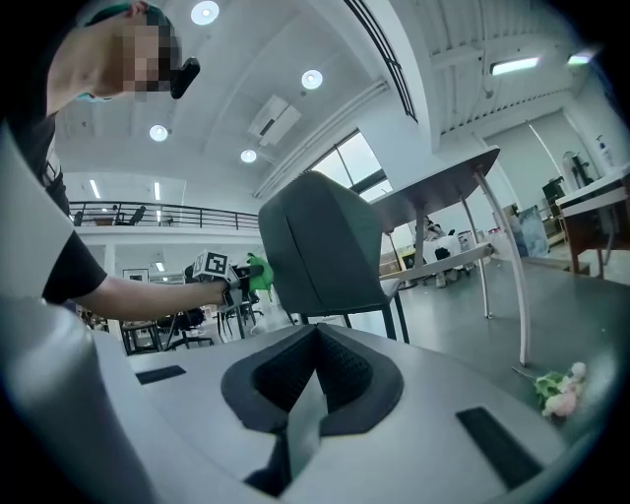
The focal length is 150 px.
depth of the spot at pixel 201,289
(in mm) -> ~310 mm.
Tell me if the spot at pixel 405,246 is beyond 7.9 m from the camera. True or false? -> False.
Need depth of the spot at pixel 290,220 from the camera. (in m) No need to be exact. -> ~0.45 m.
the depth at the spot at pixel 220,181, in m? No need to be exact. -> ~4.99 m.
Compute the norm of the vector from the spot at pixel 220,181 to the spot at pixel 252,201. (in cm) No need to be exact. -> ~152 cm.
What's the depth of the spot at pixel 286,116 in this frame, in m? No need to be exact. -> ~3.48 m.
